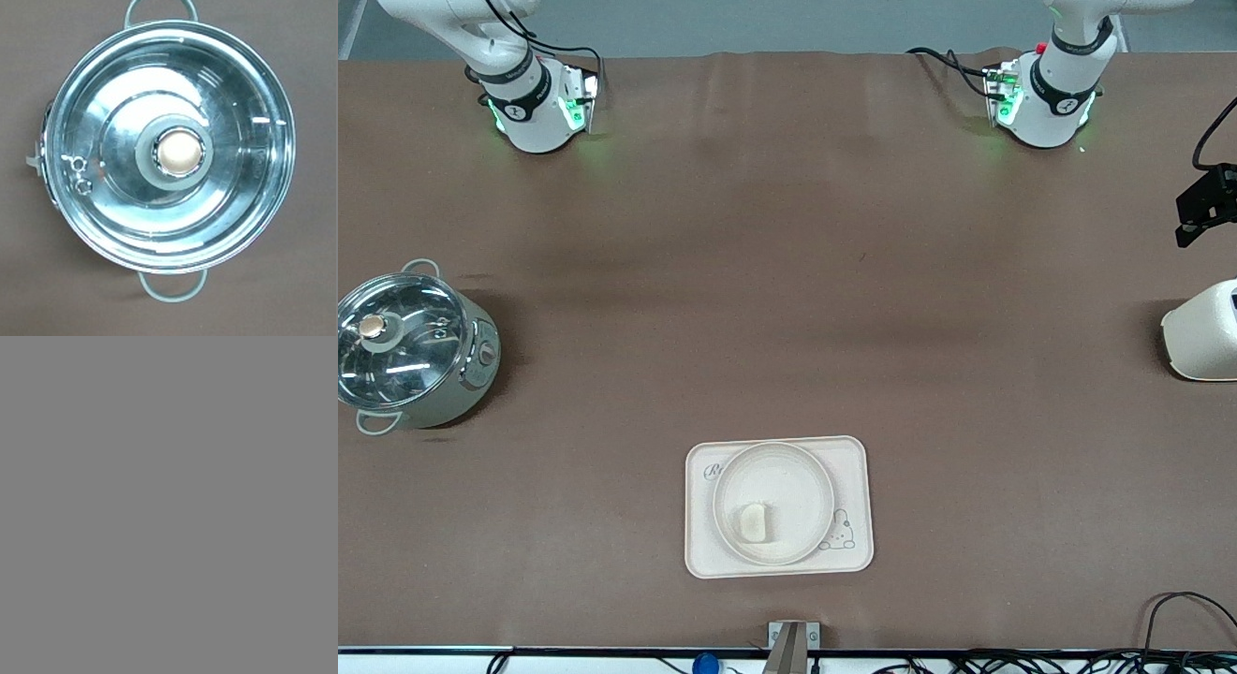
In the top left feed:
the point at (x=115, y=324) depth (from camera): 24.7 inches
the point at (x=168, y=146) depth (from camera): 17.4 inches
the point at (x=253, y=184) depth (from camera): 20.7 inches
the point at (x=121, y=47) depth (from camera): 19.6 inches
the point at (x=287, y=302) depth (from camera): 25.8 inches
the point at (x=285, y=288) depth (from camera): 25.8 inches
